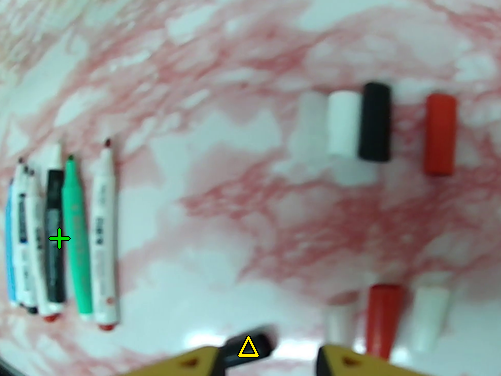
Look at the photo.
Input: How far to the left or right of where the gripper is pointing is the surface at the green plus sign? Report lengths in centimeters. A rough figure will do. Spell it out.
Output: left: sixteen centimetres
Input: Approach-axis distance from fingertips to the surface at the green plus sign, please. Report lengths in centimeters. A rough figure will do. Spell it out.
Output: thirteen centimetres
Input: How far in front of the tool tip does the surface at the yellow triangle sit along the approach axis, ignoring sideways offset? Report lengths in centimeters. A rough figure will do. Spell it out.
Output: five centimetres
